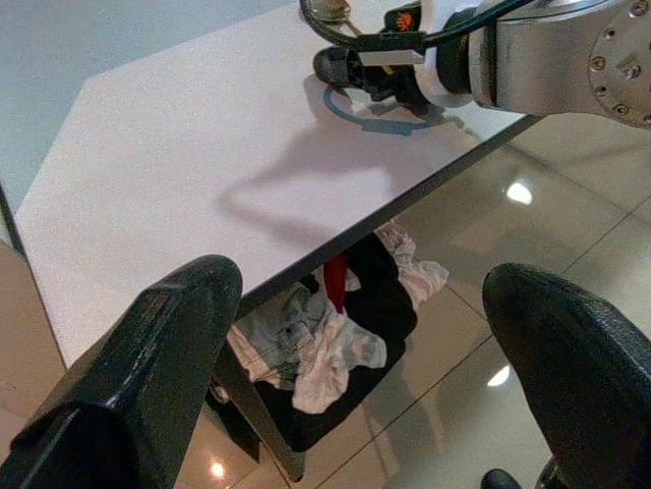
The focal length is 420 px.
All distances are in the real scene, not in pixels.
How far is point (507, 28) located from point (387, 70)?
3.18 inches

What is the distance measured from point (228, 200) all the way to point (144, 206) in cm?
5.1

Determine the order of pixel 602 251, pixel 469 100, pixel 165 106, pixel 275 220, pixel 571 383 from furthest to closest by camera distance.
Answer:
pixel 602 251
pixel 165 106
pixel 469 100
pixel 275 220
pixel 571 383

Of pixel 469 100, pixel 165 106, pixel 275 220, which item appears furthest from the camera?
pixel 165 106

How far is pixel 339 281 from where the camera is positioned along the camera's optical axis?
0.823 m

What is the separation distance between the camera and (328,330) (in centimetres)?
73.9

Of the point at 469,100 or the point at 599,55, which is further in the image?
the point at 469,100

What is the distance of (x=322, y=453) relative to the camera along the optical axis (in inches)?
32.62

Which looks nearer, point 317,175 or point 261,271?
point 261,271

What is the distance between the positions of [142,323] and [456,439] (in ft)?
2.933

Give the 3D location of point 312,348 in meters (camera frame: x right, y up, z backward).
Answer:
(-0.035, -0.181, -0.709)

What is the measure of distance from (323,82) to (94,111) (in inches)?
7.14

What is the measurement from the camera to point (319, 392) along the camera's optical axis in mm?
655

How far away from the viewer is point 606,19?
0.554 feet

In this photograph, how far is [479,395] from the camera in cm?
87.2

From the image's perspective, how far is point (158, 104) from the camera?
0.318 m

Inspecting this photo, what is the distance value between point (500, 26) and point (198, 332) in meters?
0.205

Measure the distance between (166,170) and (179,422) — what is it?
8.95 inches

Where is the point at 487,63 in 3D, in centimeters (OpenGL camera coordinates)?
(8.2, 9.6, -22.0)

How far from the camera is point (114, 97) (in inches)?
13.02

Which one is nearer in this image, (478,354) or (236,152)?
(236,152)

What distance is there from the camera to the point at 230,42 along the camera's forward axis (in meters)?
0.372

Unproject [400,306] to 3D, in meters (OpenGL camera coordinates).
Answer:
(0.132, -0.123, -0.816)
